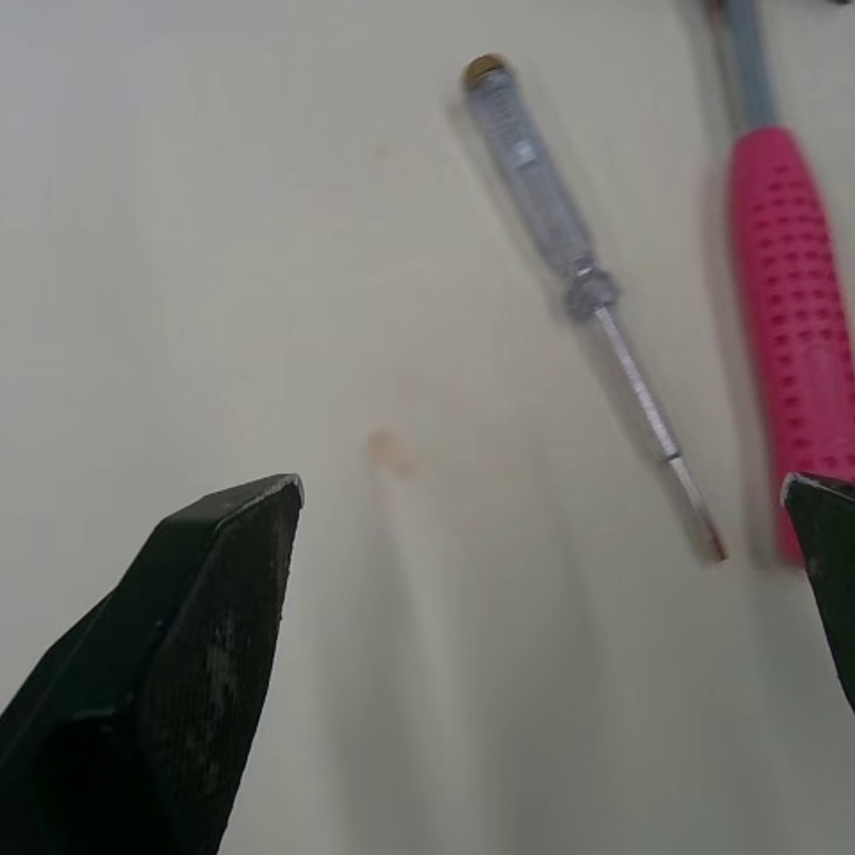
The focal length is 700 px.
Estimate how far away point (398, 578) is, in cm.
15.0
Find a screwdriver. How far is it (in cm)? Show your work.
Location: (547, 209)
Endpoints: (476, 59), (720, 561)
Size in the image = √((720 − 476)² + (561 − 59)²) = 558 px
Real size ≈ 13.7 cm
Distance = focal length × real size ÷ size in the image = 700 × 13.7 ÷ 558 = 17.2 cm
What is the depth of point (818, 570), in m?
0.092
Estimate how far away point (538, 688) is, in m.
0.145
